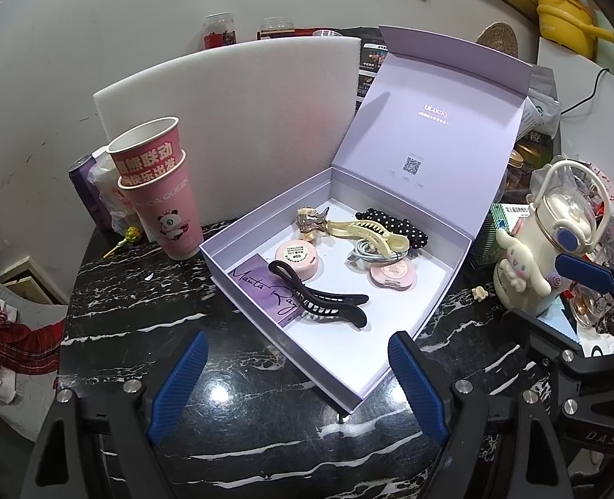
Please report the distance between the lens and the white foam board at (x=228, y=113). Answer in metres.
0.279 metres

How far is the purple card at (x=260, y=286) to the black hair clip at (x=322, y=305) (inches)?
2.8 inches

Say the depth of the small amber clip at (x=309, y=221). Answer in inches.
13.1 inches

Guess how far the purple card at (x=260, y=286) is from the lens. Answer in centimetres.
27.6 centimetres

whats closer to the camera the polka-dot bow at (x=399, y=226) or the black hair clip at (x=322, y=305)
the black hair clip

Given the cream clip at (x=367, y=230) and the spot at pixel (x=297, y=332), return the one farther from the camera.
the cream clip at (x=367, y=230)

